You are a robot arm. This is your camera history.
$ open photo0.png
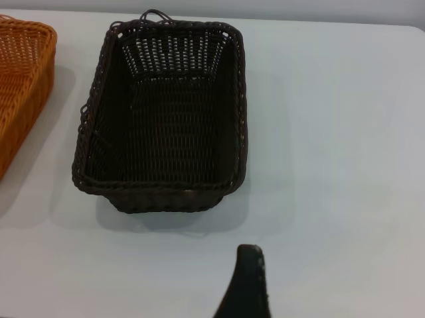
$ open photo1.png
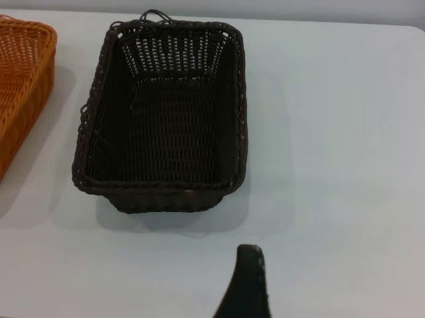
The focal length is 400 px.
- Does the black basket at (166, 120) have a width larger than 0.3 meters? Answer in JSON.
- {"value": false}
